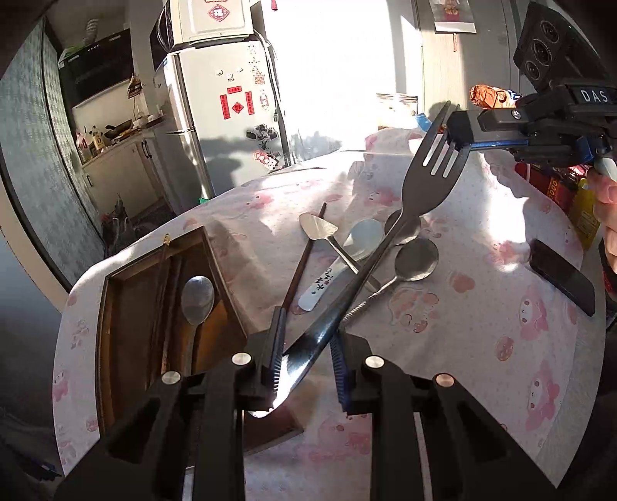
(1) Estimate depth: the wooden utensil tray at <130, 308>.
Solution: 22.4 centimetres
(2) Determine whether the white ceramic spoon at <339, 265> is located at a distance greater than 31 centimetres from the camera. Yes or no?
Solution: no
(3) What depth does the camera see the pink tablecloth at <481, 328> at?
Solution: 16.8 centimetres
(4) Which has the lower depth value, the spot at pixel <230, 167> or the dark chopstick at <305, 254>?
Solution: the dark chopstick at <305, 254>
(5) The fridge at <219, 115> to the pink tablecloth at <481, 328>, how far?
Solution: 91.2 centimetres
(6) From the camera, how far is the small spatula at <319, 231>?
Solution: 29.6 centimetres
